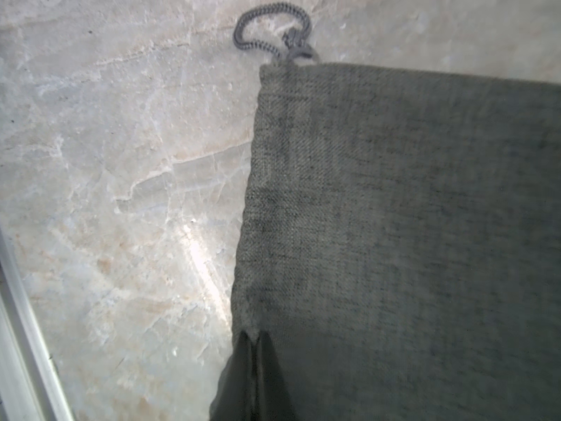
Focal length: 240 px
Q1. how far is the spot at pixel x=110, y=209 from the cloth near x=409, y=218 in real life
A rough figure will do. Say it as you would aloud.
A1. One hundred forty-one millimetres.

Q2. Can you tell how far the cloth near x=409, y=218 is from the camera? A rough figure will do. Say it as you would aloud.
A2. One hundred two millimetres.

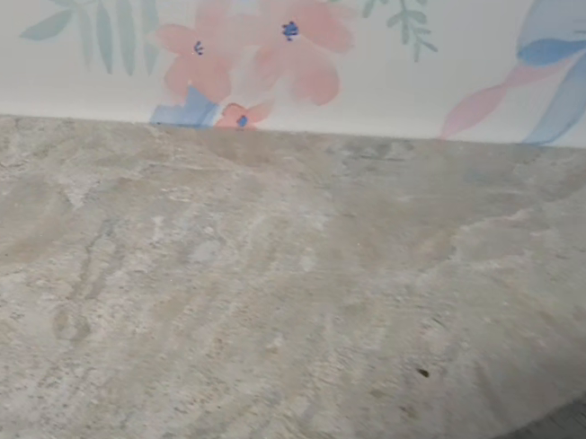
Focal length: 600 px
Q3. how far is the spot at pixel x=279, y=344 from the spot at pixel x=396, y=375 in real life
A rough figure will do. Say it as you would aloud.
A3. Fifty-one millimetres.

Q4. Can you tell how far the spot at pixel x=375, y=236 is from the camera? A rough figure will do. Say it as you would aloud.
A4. Three hundred eighty-six millimetres.

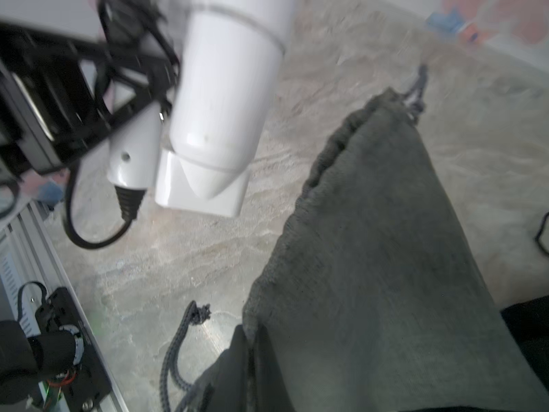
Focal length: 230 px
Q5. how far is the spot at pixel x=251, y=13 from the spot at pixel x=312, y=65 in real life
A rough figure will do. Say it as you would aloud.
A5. Three hundred forty-five millimetres.

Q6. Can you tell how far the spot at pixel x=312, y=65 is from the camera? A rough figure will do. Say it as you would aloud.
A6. Four hundred five millimetres.

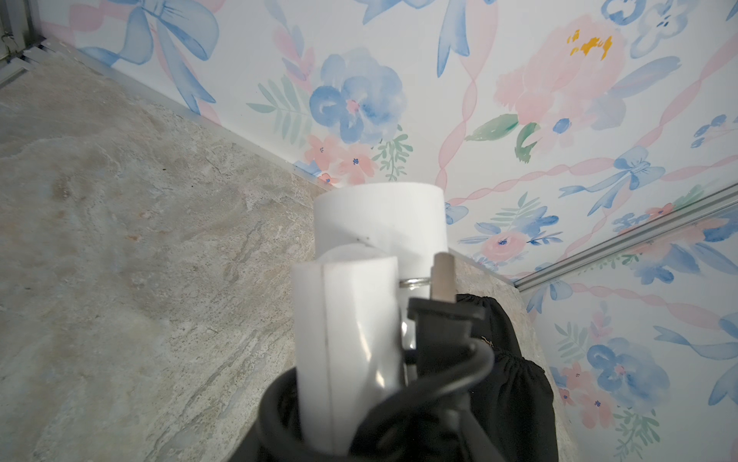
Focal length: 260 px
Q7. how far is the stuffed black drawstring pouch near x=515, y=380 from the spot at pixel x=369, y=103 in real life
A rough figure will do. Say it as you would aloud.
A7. Four hundred forty-six millimetres.

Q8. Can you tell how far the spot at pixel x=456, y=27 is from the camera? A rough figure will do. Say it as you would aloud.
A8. Three hundred forty-nine millimetres.

